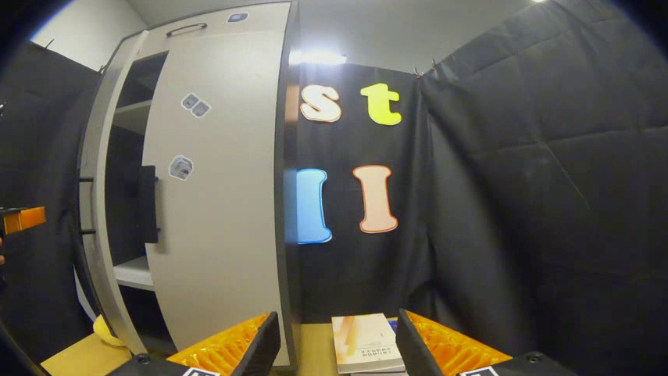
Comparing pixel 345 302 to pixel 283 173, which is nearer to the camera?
pixel 283 173

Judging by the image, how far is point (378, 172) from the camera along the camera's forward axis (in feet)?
3.373

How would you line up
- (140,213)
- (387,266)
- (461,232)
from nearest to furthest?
(140,213) < (461,232) < (387,266)

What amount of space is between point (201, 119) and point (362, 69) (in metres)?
1.007

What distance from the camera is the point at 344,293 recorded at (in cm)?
90.9

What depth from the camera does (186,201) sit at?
379 millimetres

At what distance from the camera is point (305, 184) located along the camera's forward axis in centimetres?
86.1

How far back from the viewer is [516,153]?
0.632m

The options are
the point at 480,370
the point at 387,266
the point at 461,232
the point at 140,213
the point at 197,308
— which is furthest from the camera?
the point at 387,266

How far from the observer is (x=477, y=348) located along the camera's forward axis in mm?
80

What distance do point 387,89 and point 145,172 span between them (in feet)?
3.700

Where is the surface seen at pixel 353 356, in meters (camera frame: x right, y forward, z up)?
(0.049, 0.489, -0.475)

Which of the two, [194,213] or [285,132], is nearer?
[194,213]

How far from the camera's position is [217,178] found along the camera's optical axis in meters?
0.394

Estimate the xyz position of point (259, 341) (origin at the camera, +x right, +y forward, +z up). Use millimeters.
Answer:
(-40, 104, -91)

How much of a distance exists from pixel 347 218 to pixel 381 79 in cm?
82.1

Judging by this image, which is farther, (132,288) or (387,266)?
(387,266)

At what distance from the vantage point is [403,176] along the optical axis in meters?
1.068

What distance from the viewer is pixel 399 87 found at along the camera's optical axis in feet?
3.825

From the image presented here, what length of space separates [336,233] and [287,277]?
1.730 feet

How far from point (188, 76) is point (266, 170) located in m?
0.284

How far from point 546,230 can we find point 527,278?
0.180 meters

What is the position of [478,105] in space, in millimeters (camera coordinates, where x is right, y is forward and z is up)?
(546, 790, 370)
